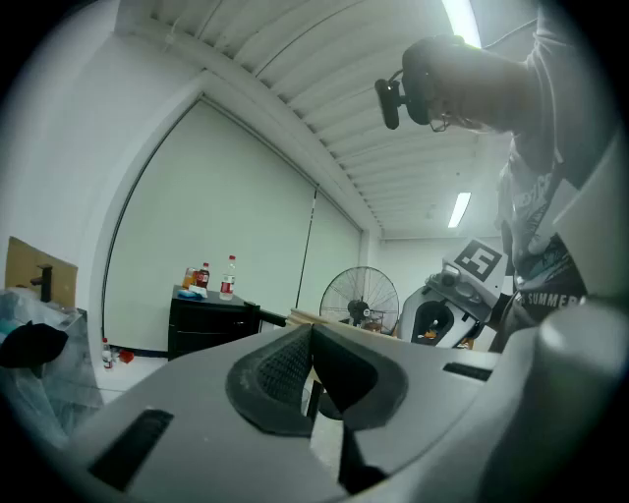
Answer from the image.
[request] At what distance from the camera does pixel (419, 204) appear? Roughly is fine.
[reply] about 8 ft
[request] Which is nearer in depth, pixel (361, 145) or pixel (373, 272)?
[reply] pixel (373, 272)
[request] Is pixel (240, 201) or pixel (431, 161) the nearer one?
[reply] pixel (240, 201)
